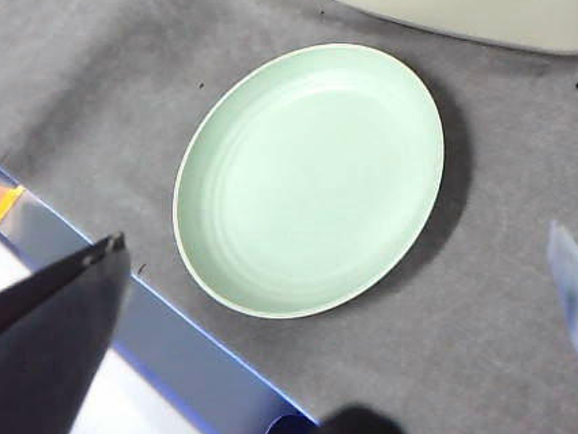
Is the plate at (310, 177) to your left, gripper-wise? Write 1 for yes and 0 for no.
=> 1
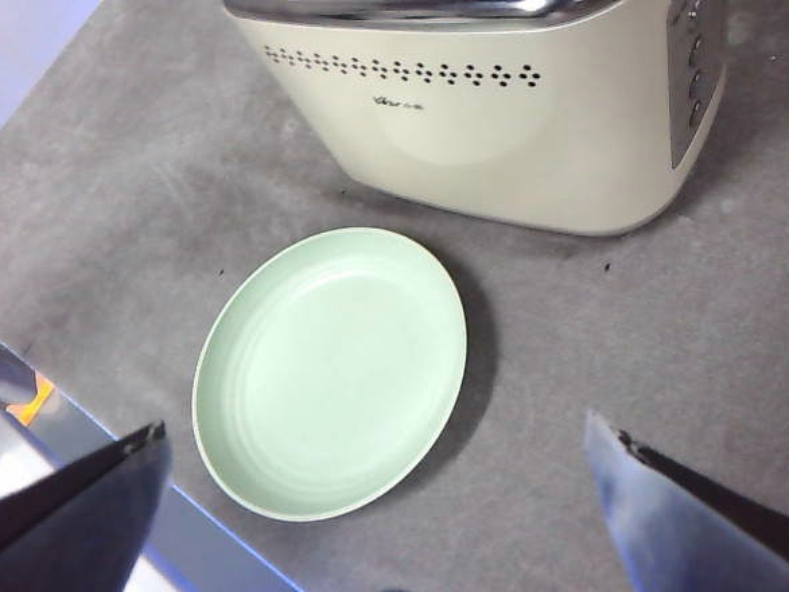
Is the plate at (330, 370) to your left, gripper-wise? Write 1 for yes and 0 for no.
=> 1
